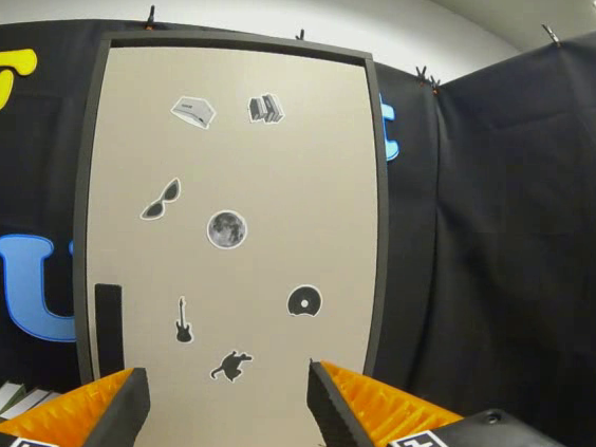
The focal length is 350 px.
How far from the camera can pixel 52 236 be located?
673 millimetres

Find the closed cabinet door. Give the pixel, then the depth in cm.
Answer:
(229, 271), 37.6 cm

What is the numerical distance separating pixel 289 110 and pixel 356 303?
0.931 ft

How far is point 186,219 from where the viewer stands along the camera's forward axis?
1.194 ft

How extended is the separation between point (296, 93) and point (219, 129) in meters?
0.114

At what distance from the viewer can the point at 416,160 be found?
1.165 m

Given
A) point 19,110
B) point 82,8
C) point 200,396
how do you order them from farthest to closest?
point 82,8 > point 19,110 > point 200,396

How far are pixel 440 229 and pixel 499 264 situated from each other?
0.292m

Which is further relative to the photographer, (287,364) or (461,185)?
(461,185)

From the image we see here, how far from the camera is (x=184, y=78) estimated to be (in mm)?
368

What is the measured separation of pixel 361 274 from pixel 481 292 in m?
0.751

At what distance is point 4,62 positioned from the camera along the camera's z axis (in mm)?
606

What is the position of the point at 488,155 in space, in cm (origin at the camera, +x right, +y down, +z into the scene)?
(60.9, -23.3, 95.2)

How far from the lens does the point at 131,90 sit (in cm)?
34.9

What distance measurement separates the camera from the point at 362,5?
4.550 feet

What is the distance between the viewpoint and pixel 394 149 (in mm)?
1136

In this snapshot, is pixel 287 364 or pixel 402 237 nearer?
pixel 287 364

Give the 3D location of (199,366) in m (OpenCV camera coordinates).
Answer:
(-0.108, 0.193, 0.362)
